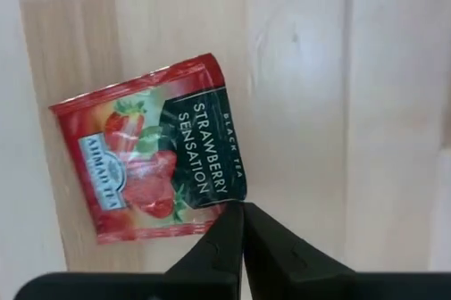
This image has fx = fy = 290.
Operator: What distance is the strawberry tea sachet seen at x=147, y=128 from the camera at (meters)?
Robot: Approximately 0.111 meters
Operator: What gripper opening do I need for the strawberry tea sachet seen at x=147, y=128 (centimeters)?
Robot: Approximately 6.7 centimeters
